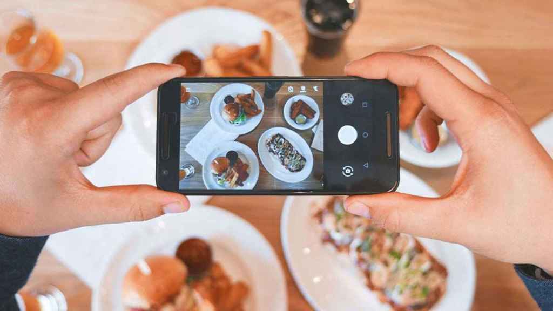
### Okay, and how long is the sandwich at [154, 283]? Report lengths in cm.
Approximately 9.8 cm.

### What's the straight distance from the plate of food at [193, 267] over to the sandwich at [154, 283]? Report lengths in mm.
Straight line: 67 mm.

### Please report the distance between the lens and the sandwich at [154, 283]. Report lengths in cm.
98.8 cm or so.

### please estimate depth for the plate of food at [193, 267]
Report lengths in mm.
I'd estimate 1031 mm.

